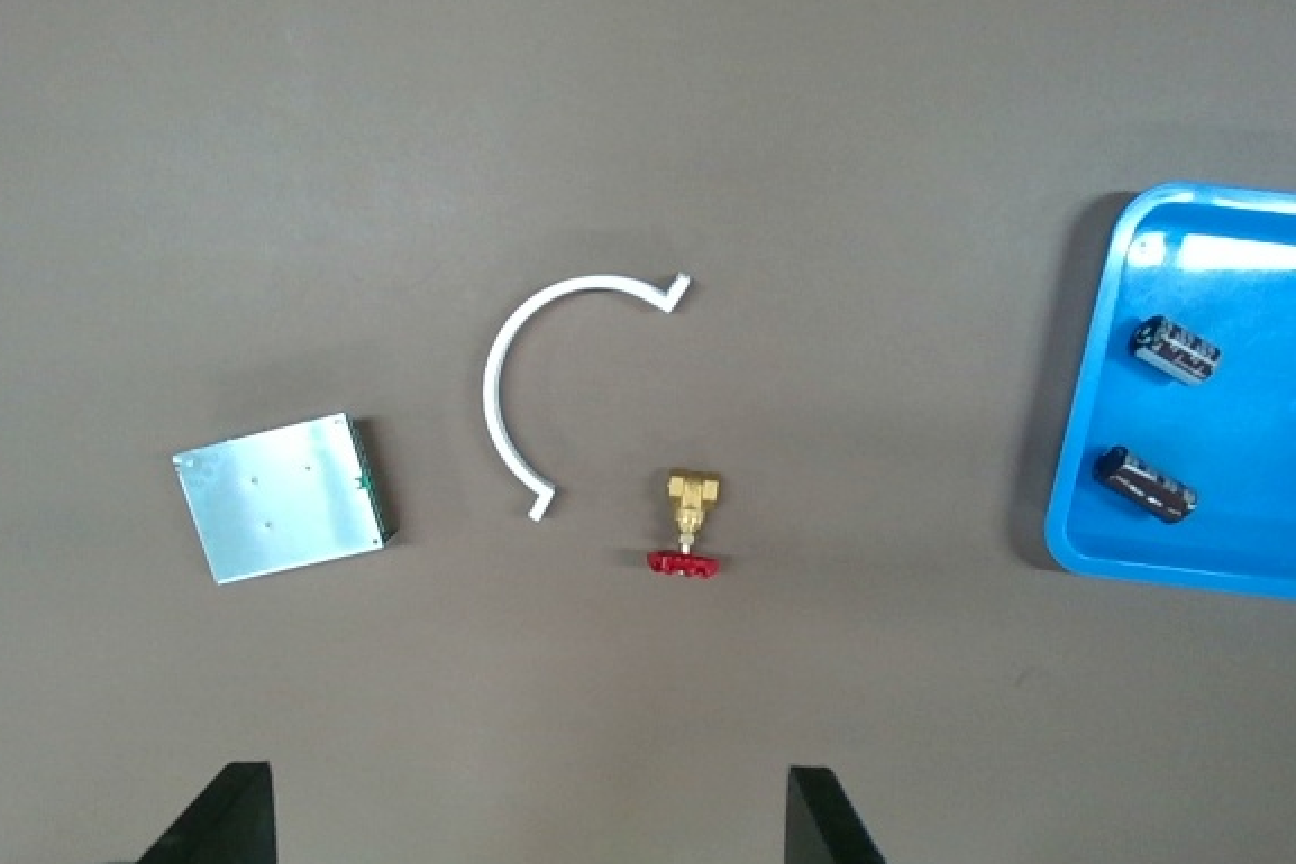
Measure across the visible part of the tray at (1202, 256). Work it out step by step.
Real size ~ 26.6 cm
Edges: (1171, 185), (1171, 582)
Size in pixels = 582 - 185 = 397 px
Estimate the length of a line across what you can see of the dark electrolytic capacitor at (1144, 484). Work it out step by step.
Real size ~ 6.8 cm
Edges: (1102, 458), (1189, 513)
Size in pixels = sqrt((1189 - 1102)**2 + (513 - 458)**2) = 103 px
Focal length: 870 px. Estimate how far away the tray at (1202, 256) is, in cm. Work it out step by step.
Distance = focal length * real size / size in pixels = 870 * 26.6 / 397 = 58.3 cm
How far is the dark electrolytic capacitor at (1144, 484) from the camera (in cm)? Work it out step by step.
Distance = focal length * real size / size in pixels = 870 * 6.8 / 103 = 57.4 cm
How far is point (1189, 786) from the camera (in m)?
0.67
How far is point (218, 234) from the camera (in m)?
0.61
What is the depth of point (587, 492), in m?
0.64
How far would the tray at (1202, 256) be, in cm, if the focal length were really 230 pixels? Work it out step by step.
Distance = focal length * real size / size in pixels = 230 * 26.6 / 397 = 15.4 cm
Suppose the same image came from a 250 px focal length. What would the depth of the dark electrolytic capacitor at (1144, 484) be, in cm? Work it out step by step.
Distance = focal length * real size / size in pixels = 250 * 6.8 / 103 = 16.5 cm
